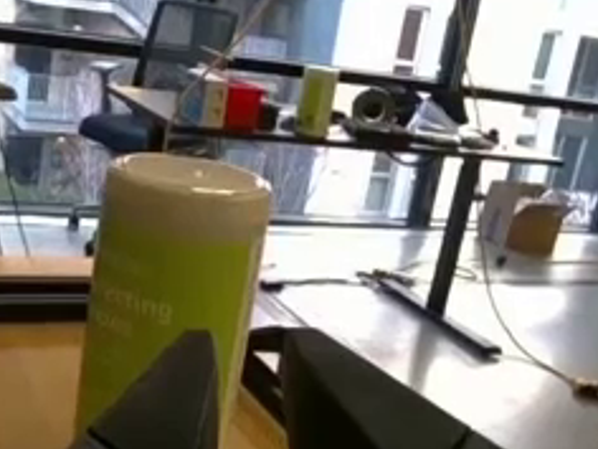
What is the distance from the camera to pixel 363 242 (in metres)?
4.49

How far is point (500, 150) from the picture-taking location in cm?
338.0

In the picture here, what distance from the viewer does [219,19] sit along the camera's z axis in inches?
138.25

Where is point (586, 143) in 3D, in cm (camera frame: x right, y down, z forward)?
(166.9, -48.0, 515.2)

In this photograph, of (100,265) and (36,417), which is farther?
(36,417)

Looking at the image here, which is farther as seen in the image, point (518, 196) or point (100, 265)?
point (518, 196)

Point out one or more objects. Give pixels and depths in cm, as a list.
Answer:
- tall canister (168, 290): 48.2 cm

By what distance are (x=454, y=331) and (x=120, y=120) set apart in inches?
64.53

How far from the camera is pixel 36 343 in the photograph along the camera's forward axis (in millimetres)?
724

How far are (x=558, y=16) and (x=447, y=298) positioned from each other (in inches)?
77.34

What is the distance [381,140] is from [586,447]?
1223 millimetres

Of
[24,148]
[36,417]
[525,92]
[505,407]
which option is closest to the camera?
[36,417]

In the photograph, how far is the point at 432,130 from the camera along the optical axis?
3.35 m

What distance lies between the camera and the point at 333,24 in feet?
13.63

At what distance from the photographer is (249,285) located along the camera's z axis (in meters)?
0.51

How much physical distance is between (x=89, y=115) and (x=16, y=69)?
1.199ft

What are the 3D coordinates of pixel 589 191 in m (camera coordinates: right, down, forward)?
(1.724, -0.200, 5.281)

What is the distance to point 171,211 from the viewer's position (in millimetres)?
471
